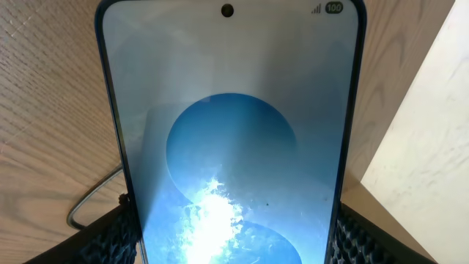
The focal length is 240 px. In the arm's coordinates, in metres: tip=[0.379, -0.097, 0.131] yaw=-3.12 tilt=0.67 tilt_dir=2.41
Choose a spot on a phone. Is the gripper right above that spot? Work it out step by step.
Phone: pixel (231, 132)
Where the gripper would land: (234, 216)
Gap right in the picture: about 0.006 m
Gap up in the picture: about 0.037 m
Picture right, in the arm's axes = (cos(yaw), sin(yaw)) = (cos(-3.12), sin(-3.12)) = (-1.000, -0.022)
Picture up, in the arm's axes = (-sin(yaw), cos(yaw)) = (0.022, -1.000)
Move = gap right * picture right + gap up * picture up = 0.006 * (-1.000, -0.022) + 0.037 * (0.022, -1.000) = (-0.005, -0.037) m
New position = tip + move = (0.379, -0.097) + (-0.005, -0.037) = (0.374, -0.134) m
Length of the move = sqrt((-0.005)^2 + (-0.037)^2) = 0.037 m
Lined up (within 0.02 m)? 0.037 >= 0.02, so no
